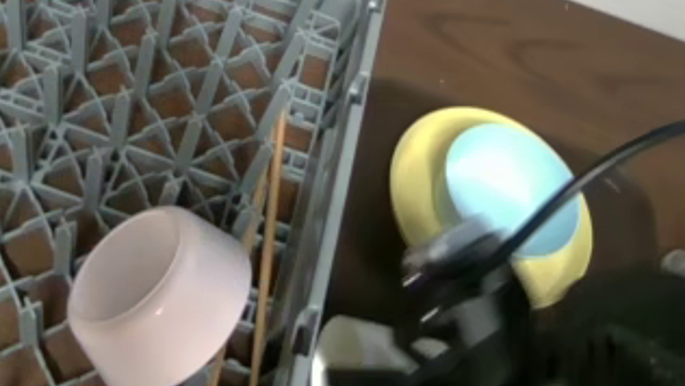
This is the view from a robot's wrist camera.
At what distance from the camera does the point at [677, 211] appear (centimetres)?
71.5 cm
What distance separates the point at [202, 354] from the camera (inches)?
16.1 in
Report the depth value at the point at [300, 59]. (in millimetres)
633 mm
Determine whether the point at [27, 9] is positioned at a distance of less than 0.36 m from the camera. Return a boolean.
False
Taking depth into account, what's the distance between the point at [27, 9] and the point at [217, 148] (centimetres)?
20.7 cm
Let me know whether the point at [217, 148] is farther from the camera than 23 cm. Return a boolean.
True
